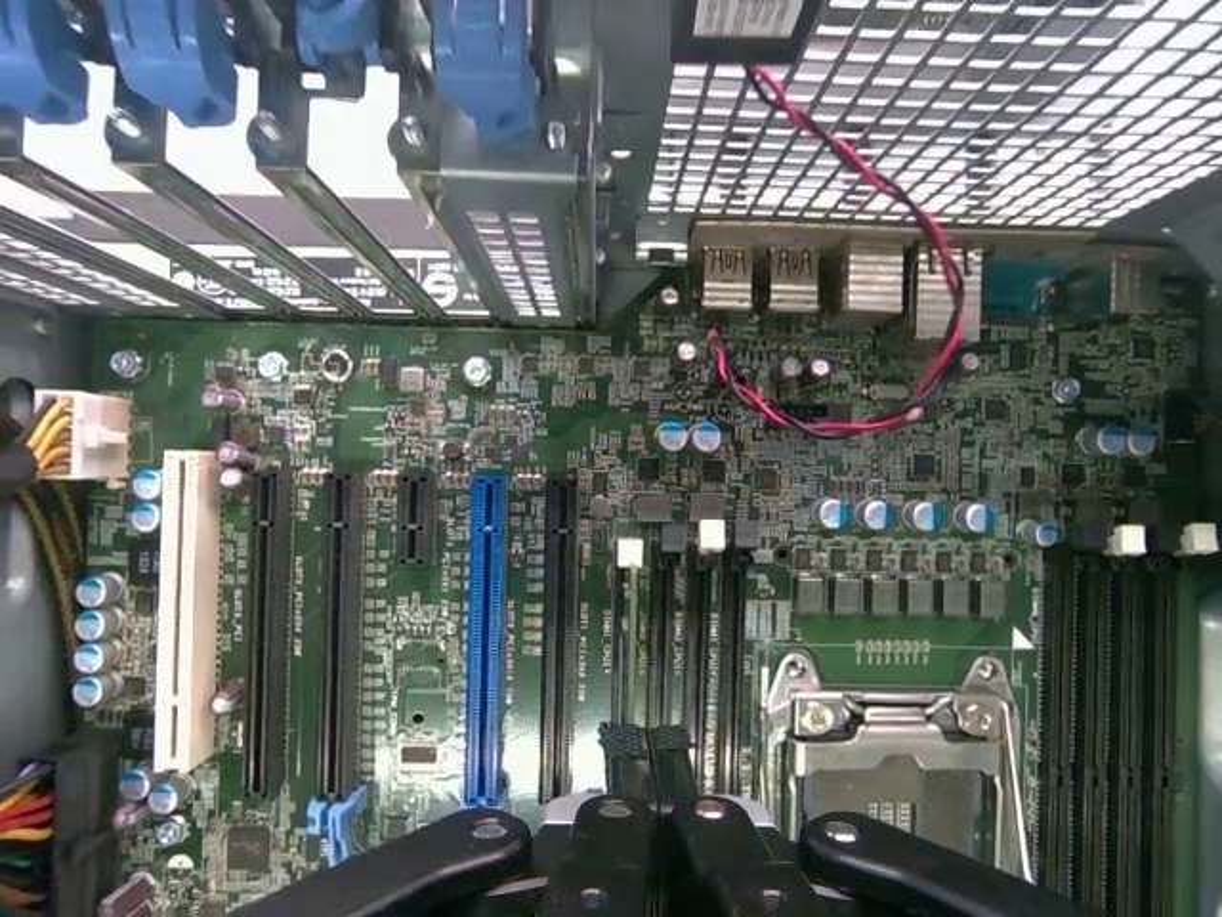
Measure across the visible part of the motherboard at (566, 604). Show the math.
Physical size ≈ 27.4 cm
Opposite edges: (126, 618), (1070, 590)
Apparent size = √((1070 − 126)² + (618 − 590)²) = 944 px
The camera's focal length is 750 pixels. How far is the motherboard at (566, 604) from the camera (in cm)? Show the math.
Distance = focal length × physical size / apparent size = 750 × 27.4 / 944 = 21.8 cm
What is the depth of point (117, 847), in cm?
21.3
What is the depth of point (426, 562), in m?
0.213
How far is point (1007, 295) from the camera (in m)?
0.216
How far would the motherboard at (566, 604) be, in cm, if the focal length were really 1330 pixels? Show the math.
Distance = focal length × physical size / apparent size = 1330 × 27.4 / 944 = 38.6 cm
